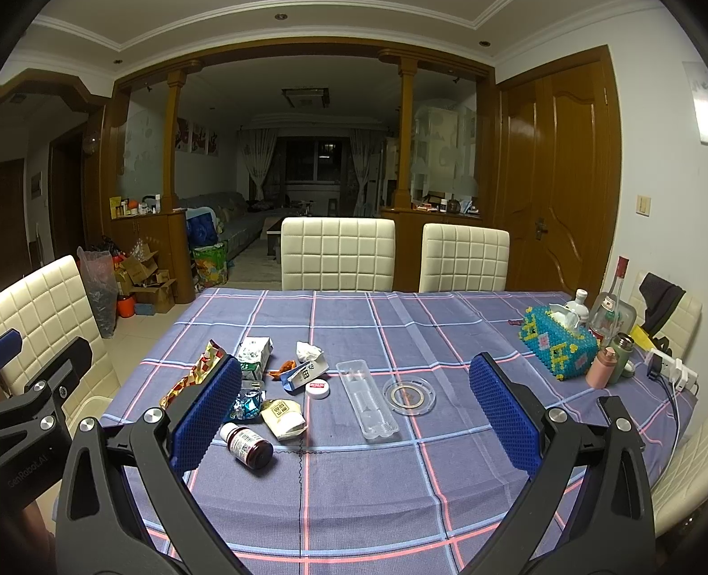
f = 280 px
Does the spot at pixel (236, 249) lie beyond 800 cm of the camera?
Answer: No.
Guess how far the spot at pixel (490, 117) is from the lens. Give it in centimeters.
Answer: It's 186.4 cm away.
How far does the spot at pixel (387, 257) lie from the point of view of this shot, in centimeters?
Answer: The depth is 96.3 cm.
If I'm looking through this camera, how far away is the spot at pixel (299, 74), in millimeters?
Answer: The depth is 2608 mm.
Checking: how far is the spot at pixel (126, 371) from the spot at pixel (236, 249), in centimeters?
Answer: ~251.6 cm
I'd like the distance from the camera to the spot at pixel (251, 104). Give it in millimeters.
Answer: Close to 3699 mm.
